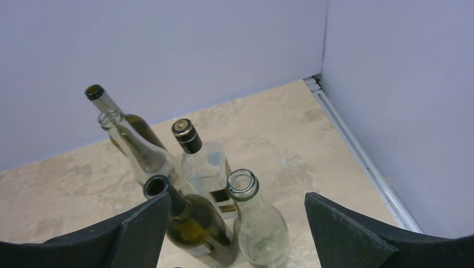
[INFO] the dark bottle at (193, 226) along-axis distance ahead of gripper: 0.07 meters.
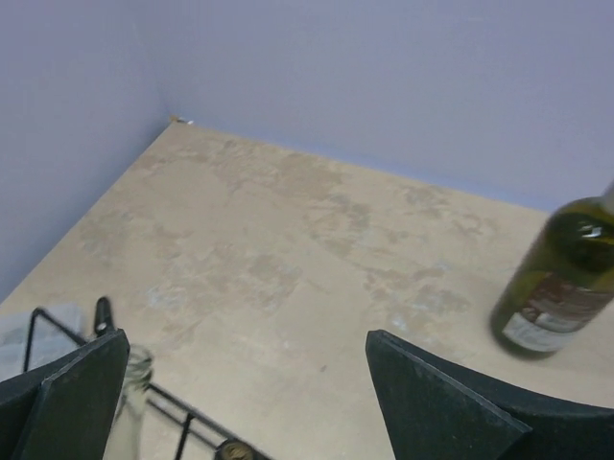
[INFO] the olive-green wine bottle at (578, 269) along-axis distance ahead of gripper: 0.14 meters.
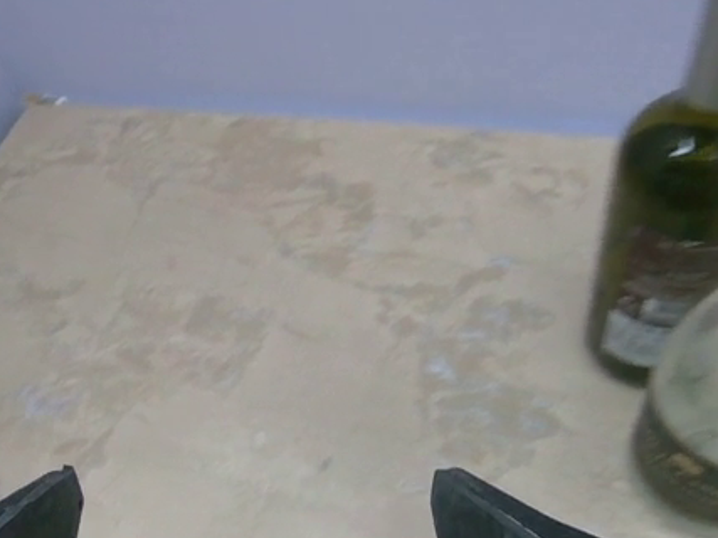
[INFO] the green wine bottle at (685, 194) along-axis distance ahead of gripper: 0.20 meters.
